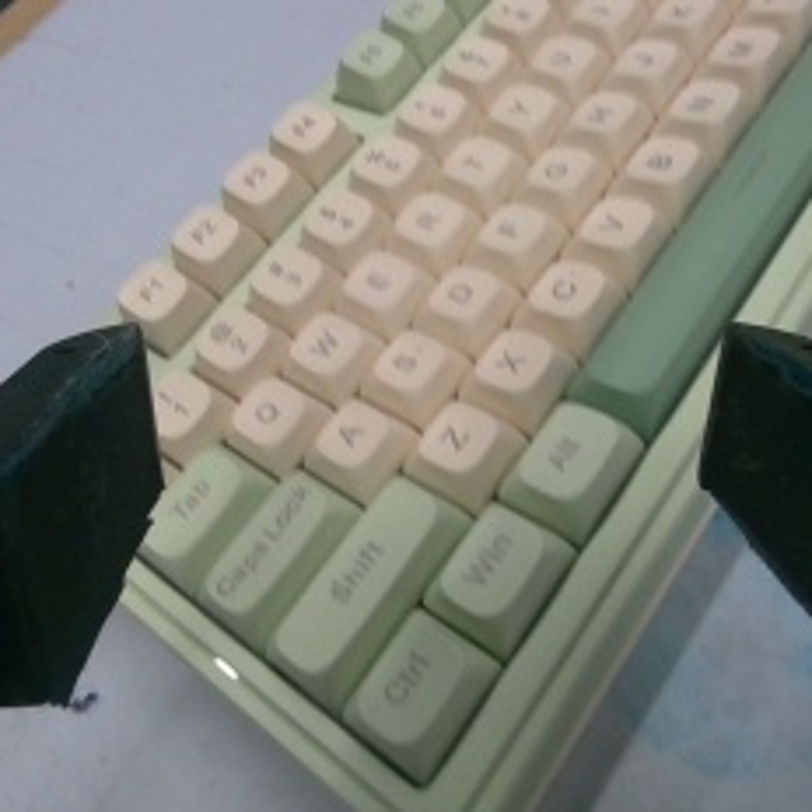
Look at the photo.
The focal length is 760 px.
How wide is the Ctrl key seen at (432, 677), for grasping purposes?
1.7 centimetres
